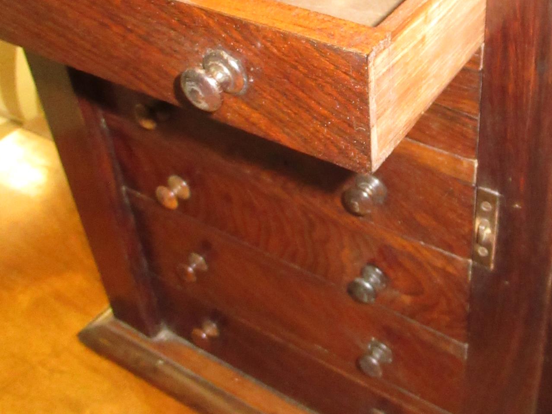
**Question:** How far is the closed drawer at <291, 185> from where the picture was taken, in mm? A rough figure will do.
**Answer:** 523

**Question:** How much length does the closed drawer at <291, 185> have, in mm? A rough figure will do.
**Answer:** 182

